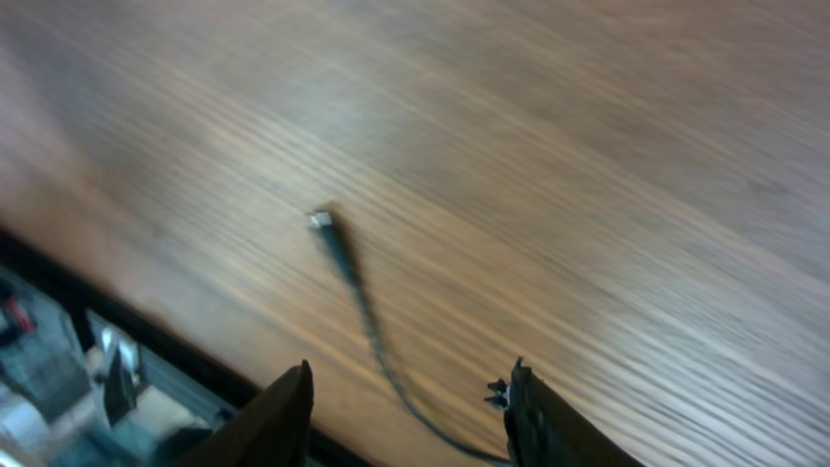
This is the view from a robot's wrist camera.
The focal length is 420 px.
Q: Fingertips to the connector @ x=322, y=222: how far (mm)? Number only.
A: 103
